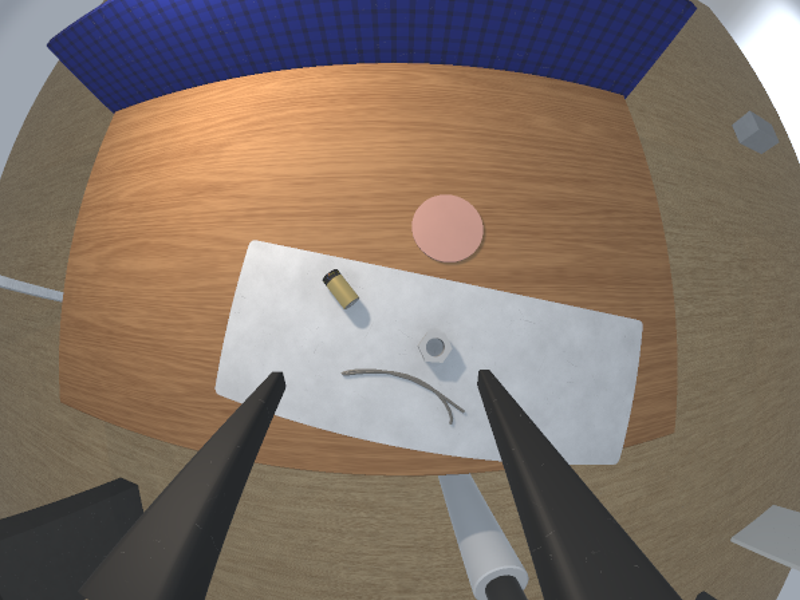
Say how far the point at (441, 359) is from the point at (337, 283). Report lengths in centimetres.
16.7
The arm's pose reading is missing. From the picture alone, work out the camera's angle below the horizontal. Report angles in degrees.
82
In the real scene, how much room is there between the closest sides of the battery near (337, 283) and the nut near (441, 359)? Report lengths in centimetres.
9.9
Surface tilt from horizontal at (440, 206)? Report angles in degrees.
0
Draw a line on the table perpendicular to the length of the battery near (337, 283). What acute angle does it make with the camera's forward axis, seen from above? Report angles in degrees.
51
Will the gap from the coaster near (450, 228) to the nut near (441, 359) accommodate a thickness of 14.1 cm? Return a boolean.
false
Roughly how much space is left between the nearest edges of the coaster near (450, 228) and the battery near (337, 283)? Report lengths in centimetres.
10.8
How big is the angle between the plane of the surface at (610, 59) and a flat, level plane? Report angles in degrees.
90
